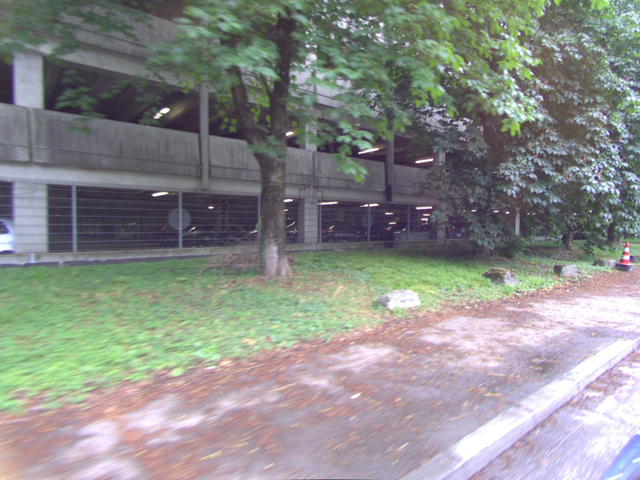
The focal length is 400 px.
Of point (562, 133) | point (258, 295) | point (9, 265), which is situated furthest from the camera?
point (562, 133)

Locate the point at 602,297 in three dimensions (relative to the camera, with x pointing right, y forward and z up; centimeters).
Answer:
(583, 805, -113)

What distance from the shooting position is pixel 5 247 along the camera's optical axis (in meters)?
9.55

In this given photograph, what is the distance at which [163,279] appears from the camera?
7393 mm

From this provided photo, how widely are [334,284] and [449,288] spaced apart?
2.35 metres

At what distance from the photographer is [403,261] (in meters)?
10.6

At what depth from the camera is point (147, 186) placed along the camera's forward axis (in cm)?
1076

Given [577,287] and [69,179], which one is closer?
[577,287]

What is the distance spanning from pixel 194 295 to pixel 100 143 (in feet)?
19.4

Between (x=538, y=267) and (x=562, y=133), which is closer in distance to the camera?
(x=562, y=133)

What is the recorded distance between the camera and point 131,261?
10.3 metres

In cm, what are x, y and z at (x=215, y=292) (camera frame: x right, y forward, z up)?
(-170, 652, -82)

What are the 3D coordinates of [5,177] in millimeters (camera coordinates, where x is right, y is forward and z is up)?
(-6914, 8898, 1328)

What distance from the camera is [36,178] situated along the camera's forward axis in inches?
365

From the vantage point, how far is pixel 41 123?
362 inches

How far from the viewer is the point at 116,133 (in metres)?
10.1

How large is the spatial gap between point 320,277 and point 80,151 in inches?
259

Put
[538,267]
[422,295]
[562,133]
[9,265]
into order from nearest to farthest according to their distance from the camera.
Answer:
[422,295] < [9,265] < [562,133] < [538,267]

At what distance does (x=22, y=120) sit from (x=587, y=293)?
12863 millimetres

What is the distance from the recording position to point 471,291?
786 centimetres

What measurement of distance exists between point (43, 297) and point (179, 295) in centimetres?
175

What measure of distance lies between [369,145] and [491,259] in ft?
30.6

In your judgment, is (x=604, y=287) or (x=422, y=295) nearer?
(x=422, y=295)
